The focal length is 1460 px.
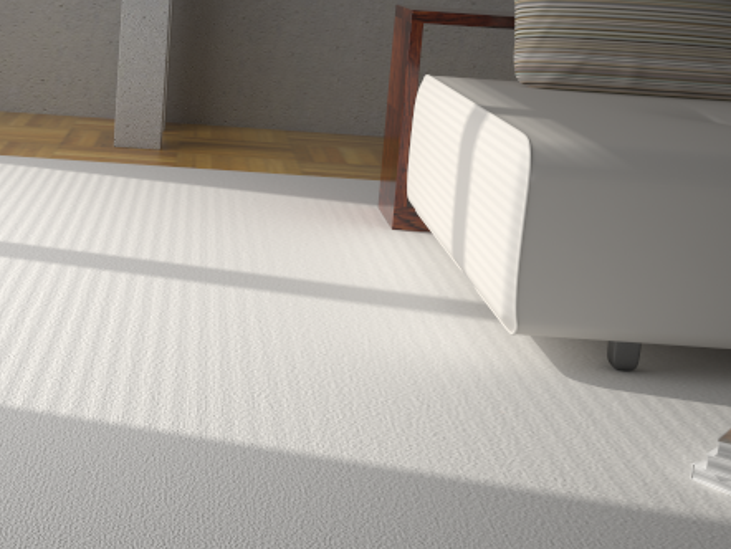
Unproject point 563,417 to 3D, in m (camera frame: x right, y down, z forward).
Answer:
(0.39, 0.28, 3.03)

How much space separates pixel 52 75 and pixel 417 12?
2.82 metres

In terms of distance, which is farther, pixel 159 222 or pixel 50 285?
pixel 159 222

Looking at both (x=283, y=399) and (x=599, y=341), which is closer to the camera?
(x=283, y=399)

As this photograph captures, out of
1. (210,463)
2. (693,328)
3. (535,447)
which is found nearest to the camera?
(210,463)

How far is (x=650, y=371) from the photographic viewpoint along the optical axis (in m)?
3.44

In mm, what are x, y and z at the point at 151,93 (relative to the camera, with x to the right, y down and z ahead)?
(-898, -761, 6071)

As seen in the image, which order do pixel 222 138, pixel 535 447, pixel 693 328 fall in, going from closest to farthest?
1. pixel 535 447
2. pixel 693 328
3. pixel 222 138

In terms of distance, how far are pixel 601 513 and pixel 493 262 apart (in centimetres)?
95

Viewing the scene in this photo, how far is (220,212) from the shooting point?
486cm

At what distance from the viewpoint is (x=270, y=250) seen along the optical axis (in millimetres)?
4338

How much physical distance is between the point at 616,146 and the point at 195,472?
4.18ft

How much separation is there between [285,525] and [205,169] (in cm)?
352

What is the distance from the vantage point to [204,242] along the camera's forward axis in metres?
4.37

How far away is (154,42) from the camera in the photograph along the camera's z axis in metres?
6.02

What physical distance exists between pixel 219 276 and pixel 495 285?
2.95ft

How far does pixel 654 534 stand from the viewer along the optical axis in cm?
246

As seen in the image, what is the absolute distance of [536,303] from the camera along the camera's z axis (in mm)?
3260

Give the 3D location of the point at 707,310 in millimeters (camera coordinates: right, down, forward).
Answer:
(732, 73, 3302)

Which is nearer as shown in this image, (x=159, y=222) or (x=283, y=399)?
(x=283, y=399)

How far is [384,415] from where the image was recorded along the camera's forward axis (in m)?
2.92

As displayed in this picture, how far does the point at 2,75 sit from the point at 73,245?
9.96 ft

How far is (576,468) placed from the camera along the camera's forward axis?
274 centimetres
